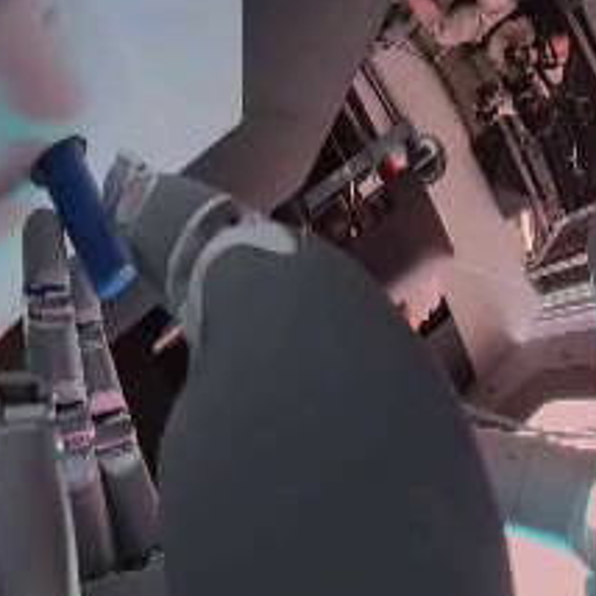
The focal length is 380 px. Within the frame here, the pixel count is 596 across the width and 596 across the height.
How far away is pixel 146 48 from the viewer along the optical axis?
0.109 m

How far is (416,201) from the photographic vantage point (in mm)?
1511

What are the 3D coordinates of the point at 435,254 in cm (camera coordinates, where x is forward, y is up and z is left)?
(149.0, 14.0, -55.1)

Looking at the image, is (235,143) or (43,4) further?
(235,143)

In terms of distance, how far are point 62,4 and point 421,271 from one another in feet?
5.028

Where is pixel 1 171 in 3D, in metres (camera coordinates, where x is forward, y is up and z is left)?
(0.087, 0.034, 0.087)

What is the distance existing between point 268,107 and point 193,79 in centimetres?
10.7

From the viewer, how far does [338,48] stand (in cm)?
24.6

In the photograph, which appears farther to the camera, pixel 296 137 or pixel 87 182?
pixel 296 137

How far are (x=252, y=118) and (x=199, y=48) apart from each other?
0.367 feet

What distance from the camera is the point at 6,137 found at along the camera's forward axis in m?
0.081

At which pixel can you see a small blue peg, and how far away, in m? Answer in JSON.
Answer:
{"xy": [87, 215], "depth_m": 0.102}

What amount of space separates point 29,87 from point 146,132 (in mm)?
71

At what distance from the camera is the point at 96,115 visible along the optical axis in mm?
111

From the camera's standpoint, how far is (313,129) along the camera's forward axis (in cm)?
38.2

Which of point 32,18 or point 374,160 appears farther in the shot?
point 374,160

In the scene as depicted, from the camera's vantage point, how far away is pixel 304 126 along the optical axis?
1.159ft

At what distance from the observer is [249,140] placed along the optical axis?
27.4cm
